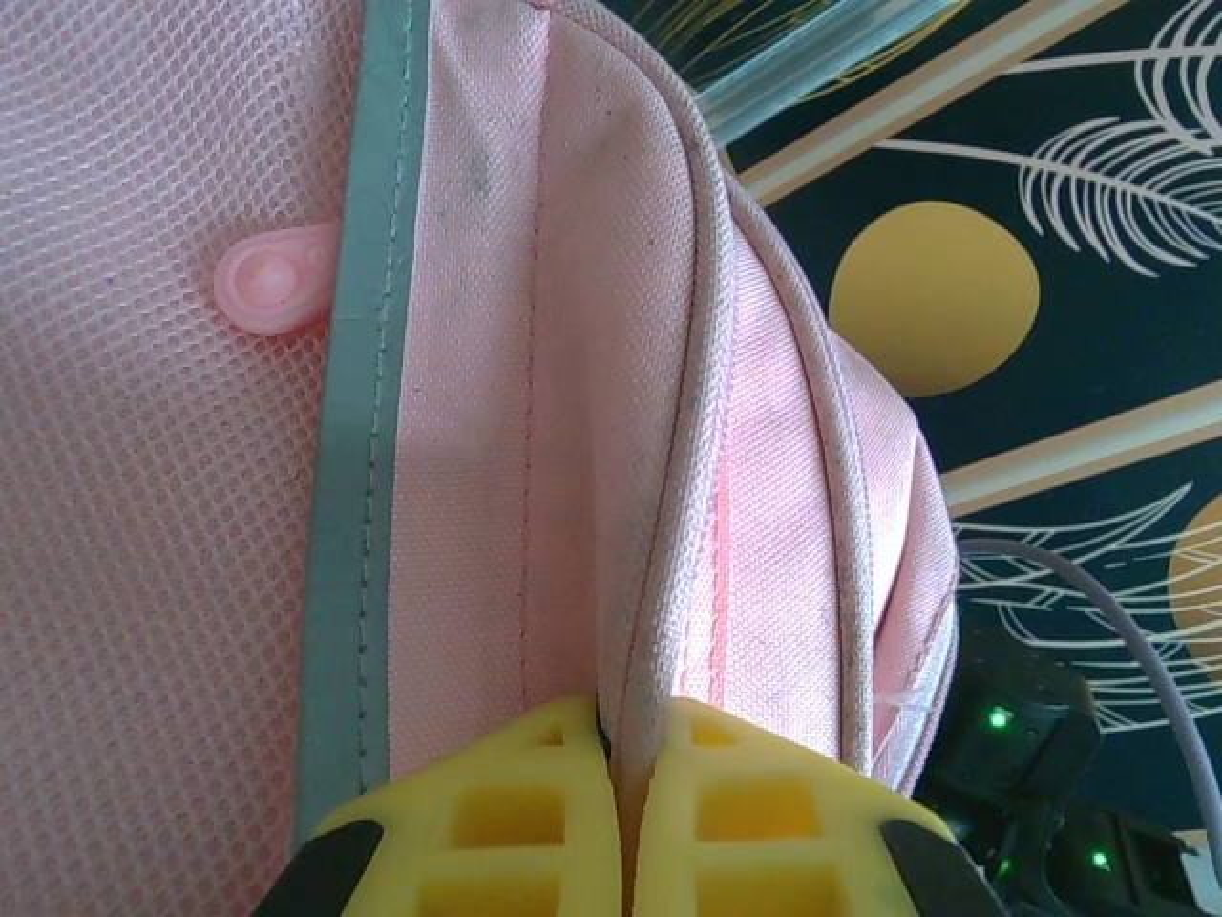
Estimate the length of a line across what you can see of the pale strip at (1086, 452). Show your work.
Physical span ~ 3.9 cm
Edges: (1079, 429), (1094, 473)
Span in pixels = sqrt((1094 - 1079)**2 + (473 - 429)**2) = 46 px
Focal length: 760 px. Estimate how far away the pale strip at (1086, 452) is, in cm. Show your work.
Distance from the camera = focal length * physical span / span in pixels = 760 * 3.9 / 46 = 64.4 cm
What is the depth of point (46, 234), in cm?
12.3
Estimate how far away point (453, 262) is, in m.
0.127
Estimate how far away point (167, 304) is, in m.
0.125
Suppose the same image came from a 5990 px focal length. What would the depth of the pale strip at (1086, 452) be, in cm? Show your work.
Distance from the camera = focal length * physical span / span in pixels = 5990 * 3.9 / 46 = 507.8 cm
